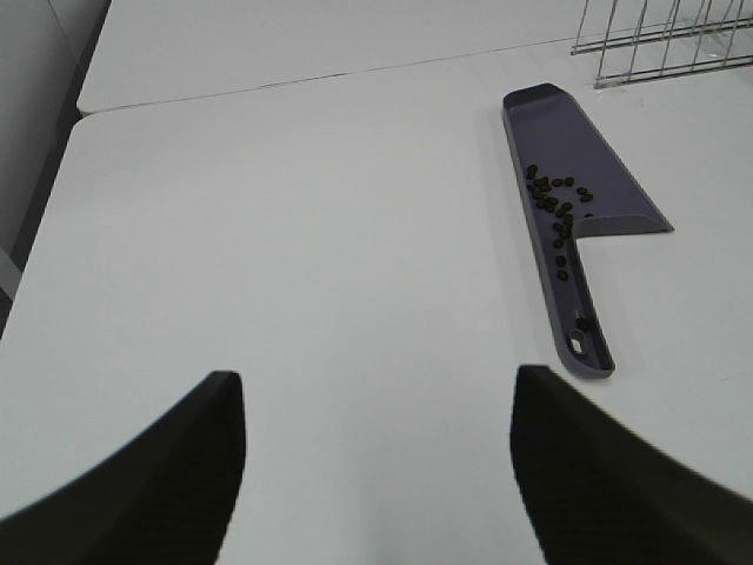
Report the distance the dustpan lies ahead of the fingertips along the gripper's heading. A rough figure will do. Reply in plain English.
Answer:
The dustpan is 39 cm ahead.
Relative to the hand, does the dustpan fall on the left or right? Reply in plain English.
Answer:
Right, I think.
